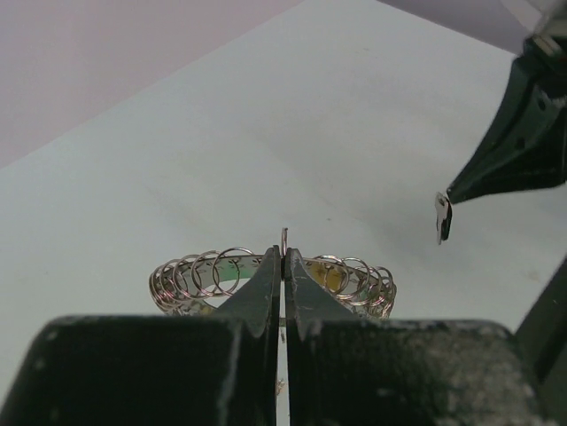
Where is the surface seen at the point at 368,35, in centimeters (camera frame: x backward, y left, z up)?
(-71.3, -16.9, 37.4)

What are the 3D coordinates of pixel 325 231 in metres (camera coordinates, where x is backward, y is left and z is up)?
(-0.462, -0.052, -0.021)

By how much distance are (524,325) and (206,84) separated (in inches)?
24.19

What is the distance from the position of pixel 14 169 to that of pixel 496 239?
0.723m

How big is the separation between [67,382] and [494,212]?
1.746 ft

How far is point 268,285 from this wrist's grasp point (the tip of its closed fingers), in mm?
47

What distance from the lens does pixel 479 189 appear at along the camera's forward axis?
27.8 centimetres

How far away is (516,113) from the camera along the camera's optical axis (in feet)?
0.769

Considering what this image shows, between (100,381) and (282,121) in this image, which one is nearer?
(100,381)

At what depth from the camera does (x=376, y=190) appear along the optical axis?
49.4 centimetres

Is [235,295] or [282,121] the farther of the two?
[282,121]

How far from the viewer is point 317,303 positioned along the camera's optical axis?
0.089 metres

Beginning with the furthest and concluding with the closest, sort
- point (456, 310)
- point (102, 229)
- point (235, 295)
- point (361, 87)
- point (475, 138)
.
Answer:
point (361, 87)
point (475, 138)
point (102, 229)
point (456, 310)
point (235, 295)

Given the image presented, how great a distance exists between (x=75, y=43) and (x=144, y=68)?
11.9 cm

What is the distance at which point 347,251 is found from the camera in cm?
44.3

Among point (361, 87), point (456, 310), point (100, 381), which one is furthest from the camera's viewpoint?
point (361, 87)

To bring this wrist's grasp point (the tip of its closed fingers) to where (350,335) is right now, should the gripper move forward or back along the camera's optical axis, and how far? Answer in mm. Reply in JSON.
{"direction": "back", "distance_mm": 116}

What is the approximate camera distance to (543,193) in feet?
1.582

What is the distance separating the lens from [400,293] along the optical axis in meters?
0.409

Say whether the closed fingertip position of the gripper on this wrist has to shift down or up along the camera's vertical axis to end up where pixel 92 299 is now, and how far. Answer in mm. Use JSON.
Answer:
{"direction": "down", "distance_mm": 85}

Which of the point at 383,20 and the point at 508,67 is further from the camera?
the point at 383,20

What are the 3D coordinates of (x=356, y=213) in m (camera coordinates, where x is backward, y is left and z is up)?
(-0.475, -0.096, 0.003)

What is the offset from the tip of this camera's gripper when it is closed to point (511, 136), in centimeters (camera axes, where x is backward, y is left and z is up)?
(-9.4, -16.2, 7.4)

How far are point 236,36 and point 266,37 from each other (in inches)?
2.56

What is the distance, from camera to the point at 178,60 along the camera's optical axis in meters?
0.668

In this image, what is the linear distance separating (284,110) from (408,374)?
1.964 ft

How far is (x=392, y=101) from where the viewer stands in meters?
0.597
